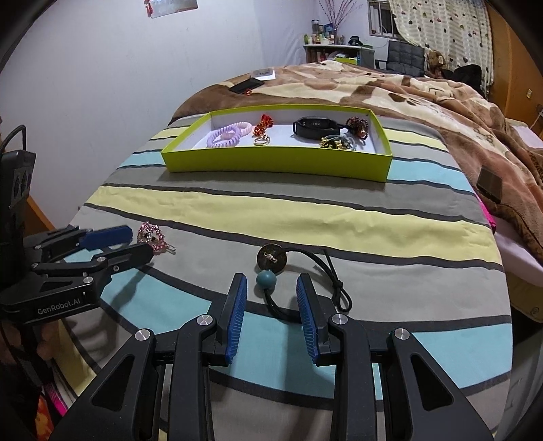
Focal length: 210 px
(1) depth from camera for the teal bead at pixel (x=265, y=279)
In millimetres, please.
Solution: 131 mm
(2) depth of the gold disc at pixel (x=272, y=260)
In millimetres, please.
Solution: 141 mm
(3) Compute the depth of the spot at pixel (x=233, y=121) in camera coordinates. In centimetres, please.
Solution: 32.9 cm
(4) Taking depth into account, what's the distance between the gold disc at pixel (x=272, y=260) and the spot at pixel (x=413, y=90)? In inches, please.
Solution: 43.4 in
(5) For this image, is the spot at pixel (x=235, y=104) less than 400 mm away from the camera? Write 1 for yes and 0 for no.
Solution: 0
